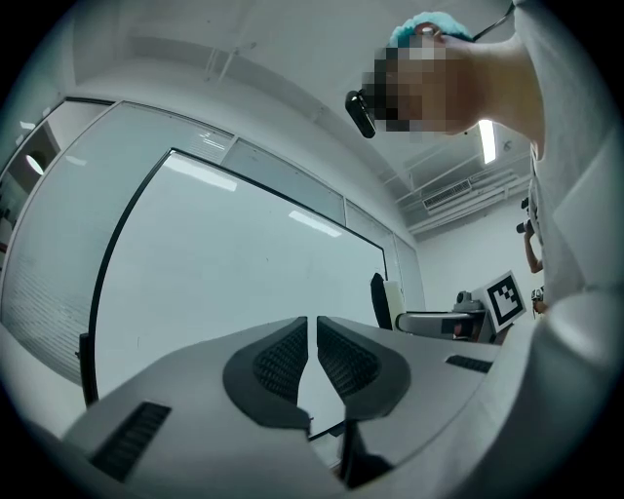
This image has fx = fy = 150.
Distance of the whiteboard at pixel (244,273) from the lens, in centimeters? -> 36.9 centimeters
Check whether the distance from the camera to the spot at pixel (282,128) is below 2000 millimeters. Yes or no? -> yes
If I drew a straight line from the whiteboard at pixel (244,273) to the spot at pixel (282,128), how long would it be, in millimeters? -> 1471 millimeters
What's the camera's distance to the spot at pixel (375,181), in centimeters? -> 223.1 centimeters
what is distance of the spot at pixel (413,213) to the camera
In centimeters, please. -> 275.7 centimeters
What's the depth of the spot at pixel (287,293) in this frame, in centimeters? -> 42.8 centimeters
